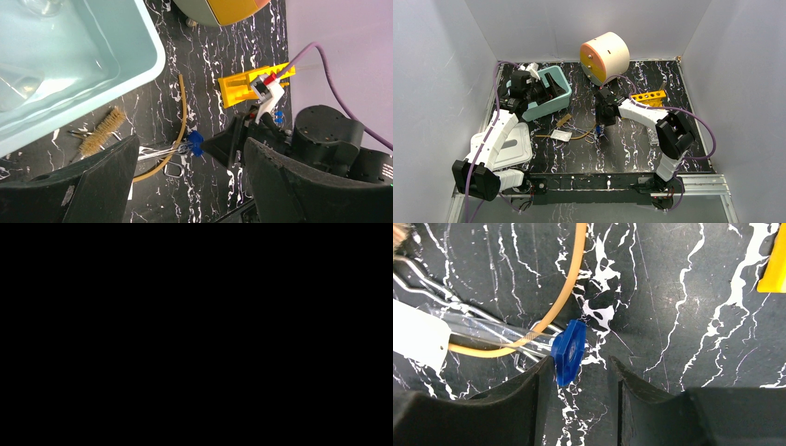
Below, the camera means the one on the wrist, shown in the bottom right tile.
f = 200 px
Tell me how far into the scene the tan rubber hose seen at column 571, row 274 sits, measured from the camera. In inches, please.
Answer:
6.1 inches
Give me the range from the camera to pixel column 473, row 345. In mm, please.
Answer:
221 millimeters
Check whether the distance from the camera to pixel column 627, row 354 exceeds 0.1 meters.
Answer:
yes
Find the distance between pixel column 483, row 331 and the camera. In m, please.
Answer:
0.207 meters
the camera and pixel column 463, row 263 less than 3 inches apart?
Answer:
no
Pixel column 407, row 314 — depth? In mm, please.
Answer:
212 millimeters
